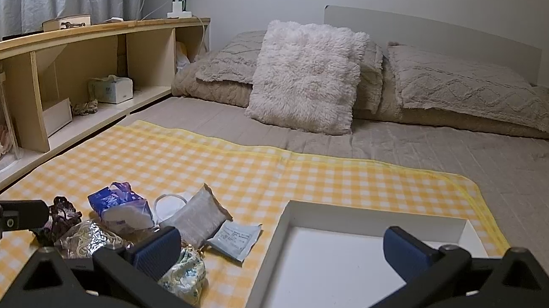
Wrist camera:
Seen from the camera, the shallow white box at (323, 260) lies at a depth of 44.3 cm.
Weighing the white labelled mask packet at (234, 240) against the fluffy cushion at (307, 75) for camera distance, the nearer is the white labelled mask packet.
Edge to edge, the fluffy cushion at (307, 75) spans 34.0 cm.
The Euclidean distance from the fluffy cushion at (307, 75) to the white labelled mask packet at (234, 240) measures 62.4 cm.
